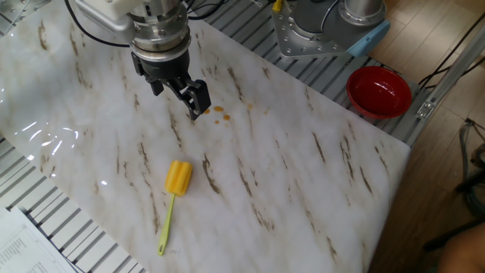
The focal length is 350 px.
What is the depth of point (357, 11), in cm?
81.0
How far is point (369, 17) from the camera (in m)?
0.814
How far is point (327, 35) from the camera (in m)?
0.937
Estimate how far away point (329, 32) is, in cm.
92.3
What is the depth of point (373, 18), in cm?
82.2
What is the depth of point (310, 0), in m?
0.909
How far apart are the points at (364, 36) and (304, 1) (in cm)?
19.2
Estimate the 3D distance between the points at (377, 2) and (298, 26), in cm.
26.9
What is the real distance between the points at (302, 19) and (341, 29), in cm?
13.8
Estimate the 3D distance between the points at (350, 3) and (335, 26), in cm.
9.2
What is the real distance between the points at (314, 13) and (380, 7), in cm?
18.2
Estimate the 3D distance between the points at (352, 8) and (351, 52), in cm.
12.5
